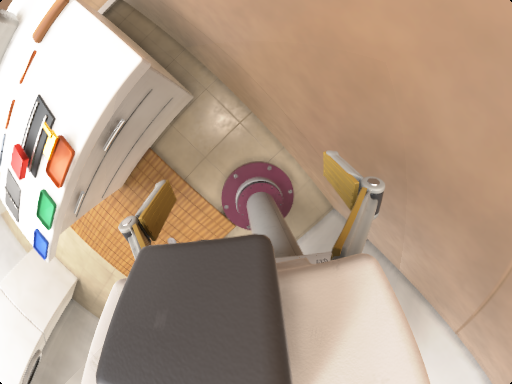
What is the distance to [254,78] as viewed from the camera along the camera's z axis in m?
0.49

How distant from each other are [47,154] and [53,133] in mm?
58

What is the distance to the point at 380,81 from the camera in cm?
14.2

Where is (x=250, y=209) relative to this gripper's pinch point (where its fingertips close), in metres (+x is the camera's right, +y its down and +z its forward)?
(-0.019, 0.106, 0.831)

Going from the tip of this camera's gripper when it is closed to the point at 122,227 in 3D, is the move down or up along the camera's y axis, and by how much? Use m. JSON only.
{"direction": "down", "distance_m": 0.040}

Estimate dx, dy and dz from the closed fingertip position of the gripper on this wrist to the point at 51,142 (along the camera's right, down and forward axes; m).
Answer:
(-0.462, -0.100, 0.077)

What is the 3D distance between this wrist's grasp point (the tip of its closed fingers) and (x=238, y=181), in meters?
1.02

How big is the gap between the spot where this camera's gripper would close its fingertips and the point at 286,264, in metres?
0.12

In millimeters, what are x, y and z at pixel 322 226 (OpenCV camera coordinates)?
(495, 257, 1355)

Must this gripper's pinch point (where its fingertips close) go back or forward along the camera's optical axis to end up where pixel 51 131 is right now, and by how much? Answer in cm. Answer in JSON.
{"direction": "forward", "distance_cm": 6.7}

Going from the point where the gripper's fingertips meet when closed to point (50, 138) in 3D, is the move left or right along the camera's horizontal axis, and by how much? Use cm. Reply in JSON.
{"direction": "left", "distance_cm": 46.4}

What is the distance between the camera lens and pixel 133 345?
18mm

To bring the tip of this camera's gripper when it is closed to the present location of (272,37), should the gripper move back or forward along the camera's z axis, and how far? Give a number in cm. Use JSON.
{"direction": "forward", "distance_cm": 5.6}

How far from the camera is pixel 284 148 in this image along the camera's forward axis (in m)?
1.19

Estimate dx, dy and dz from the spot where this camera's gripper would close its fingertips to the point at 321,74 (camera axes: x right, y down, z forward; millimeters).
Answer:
(102, -151, 52)

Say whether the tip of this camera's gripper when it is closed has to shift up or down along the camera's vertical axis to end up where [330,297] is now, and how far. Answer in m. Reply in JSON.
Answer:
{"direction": "down", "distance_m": 0.041}

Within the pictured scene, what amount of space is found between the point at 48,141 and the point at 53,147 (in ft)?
0.08

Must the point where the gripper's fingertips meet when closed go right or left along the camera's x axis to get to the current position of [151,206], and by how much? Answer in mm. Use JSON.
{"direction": "left", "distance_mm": 72}

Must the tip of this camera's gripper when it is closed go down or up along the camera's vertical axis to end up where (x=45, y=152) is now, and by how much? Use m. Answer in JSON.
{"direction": "up", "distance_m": 0.081}
